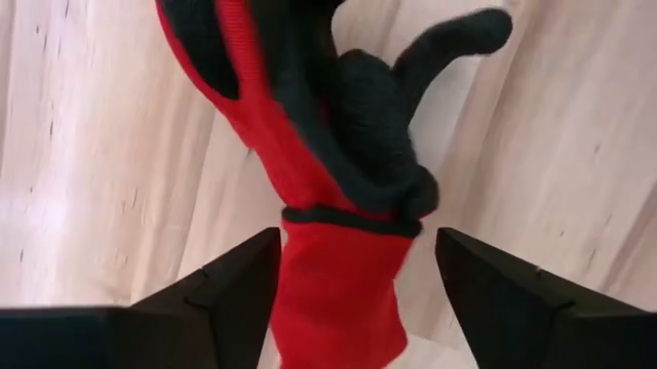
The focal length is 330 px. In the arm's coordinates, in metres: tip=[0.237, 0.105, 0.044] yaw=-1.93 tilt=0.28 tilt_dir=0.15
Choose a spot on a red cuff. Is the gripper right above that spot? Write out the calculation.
Red cuff: at (340, 297)
Going straight down, the gripper lands at: (362, 245)
Gap right in the image: about -0.007 m
Gap up in the image: about -0.019 m
Image right, in the arm's axes = (cos(yaw), sin(yaw)) = (cos(-1.93), sin(-1.93)) = (-0.352, -0.936)
Image up, in the arm's axes = (-sin(yaw), cos(yaw)) = (0.936, -0.352)
Move = gap right * image right + gap up * image up = -0.007 * (-0.352, -0.936) + (-0.019) * (0.936, -0.352) = (-0.015, 0.013) m
Goal = tip + move = (0.237, 0.105) + (-0.015, 0.013) = (0.222, 0.118) m
Distance to move = sqrt((-0.015)^2 + 0.013^2) = 0.01985 m
Lined up (within 0.02 m)? 0.01985 < 0.02, so yes
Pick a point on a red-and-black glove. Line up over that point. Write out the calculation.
Red-and-black glove: at (329, 154)
Going straight down, the gripper lands at: (362, 245)
Gap right in the image: about -0.010 m
Gap up in the image: about 0.029 m
Image right, in the arm's axes = (cos(yaw), sin(yaw)) = (cos(-1.93), sin(-1.93)) = (-0.352, -0.936)
Image up, in the arm's axes = (-sin(yaw), cos(yaw)) = (0.936, -0.352)
Move = gap right * image right + gap up * image up = -0.010 * (-0.352, -0.936) + 0.029 * (0.936, -0.352) = (0.031, -0.001) m
Goal = tip + move = (0.237, 0.105) + (0.031, -0.001) = (0.268, 0.104) m
Distance to move = sqrt(0.031^2 + (-0.001)^2) = 0.031 m
Lined up to begin with (within 0.02 m)? 0.031 >= 0.02, so no
